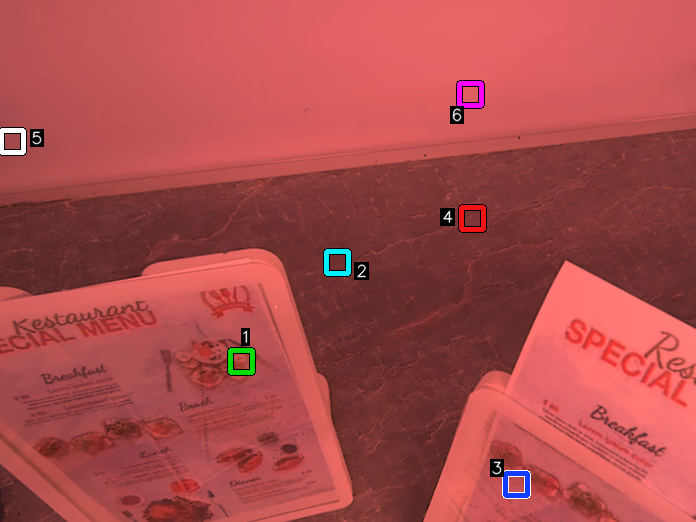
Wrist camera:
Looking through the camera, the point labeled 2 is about 0.50 meters away.
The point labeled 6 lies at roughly 0.54 meters from the camera.
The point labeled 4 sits 0.51 meters from the camera.
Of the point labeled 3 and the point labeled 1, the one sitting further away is the point labeled 1.
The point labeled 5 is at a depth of 0.56 meters.
